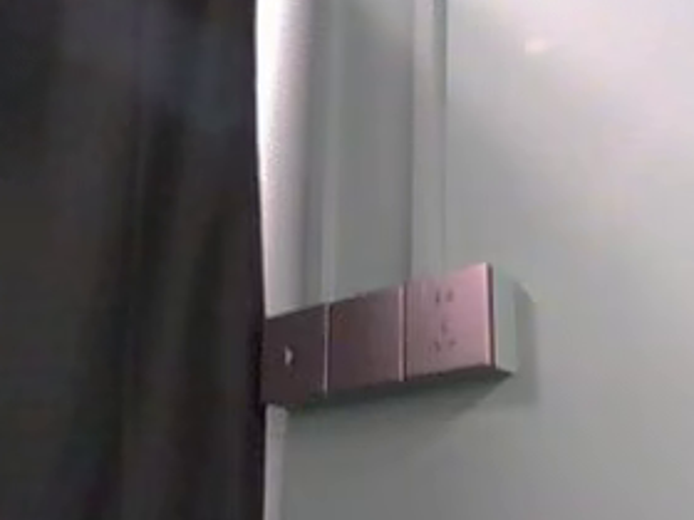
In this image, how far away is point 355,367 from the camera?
2.735 feet

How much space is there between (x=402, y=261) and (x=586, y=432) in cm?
23.9

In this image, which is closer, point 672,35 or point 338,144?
point 672,35

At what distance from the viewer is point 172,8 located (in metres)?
1.00

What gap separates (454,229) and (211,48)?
0.34 meters

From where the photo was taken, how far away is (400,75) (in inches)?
36.86

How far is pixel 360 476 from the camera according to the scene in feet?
2.80

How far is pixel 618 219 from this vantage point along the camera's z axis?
75.3 centimetres

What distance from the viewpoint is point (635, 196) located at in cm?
74.8

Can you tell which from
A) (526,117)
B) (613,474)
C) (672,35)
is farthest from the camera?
(526,117)

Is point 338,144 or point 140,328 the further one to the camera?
point 338,144

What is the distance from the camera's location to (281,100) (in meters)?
1.02

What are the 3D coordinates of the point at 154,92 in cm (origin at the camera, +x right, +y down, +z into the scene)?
(-18.4, -16.1, 95.0)

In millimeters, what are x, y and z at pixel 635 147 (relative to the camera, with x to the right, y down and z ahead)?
(225, -88, 760)

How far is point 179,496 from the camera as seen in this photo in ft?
2.80

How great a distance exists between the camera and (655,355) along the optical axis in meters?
0.71

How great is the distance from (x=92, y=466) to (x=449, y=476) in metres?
0.30

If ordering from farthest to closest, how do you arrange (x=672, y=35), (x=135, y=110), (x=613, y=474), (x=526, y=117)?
(x=135, y=110) > (x=526, y=117) > (x=672, y=35) > (x=613, y=474)

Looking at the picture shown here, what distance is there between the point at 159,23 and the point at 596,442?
0.59 metres

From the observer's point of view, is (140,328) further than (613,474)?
Yes

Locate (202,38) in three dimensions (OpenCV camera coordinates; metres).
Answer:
(-0.148, -0.227, 1.010)

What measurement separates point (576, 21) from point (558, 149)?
11.4 cm

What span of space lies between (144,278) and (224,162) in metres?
0.15
